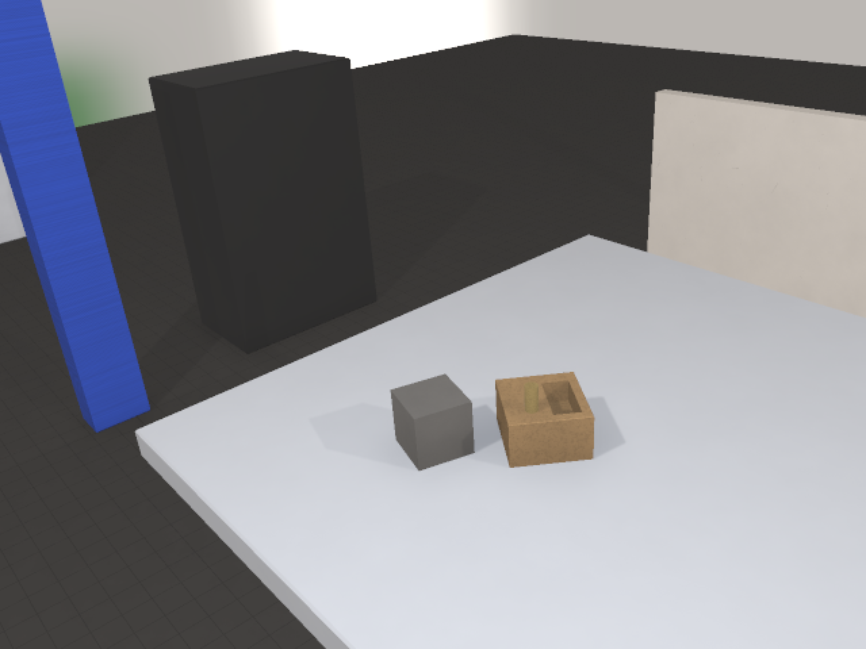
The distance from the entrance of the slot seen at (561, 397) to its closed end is 19 mm.
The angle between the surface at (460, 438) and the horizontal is 90°.
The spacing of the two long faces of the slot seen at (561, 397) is 22 mm.
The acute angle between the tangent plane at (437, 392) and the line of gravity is 90°.
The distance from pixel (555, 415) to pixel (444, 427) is 85 mm.
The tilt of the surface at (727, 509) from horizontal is 0°.
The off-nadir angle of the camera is 63°.
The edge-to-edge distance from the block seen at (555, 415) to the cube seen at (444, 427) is 24 mm.
